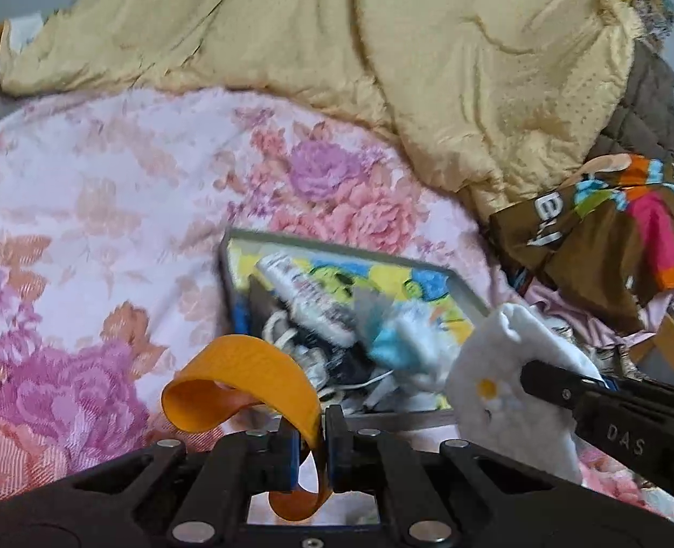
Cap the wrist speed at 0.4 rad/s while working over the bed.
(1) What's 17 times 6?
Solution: 17 times 6 is 102.
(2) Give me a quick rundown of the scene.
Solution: A gripper is in the foreground with a curled orange strip at its jaws, over a bed with floral bedding. Behind it is an open box holding cables and other odds and ends. A second black arm on the right is by a white cloth, with a yellowish cover and a brown multicoloured garment further back.
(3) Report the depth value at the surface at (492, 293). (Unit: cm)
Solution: 63.1
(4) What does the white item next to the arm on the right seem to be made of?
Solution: Soft fabric, maybe towelling
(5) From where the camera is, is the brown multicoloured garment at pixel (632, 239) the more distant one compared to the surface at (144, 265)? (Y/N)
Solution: Y
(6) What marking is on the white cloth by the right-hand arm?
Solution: It has a small flower with a yellow-orange centre.
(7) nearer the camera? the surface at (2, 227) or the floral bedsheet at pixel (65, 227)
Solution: surface at (2, 227)
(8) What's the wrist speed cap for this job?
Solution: 0.4 rad/s
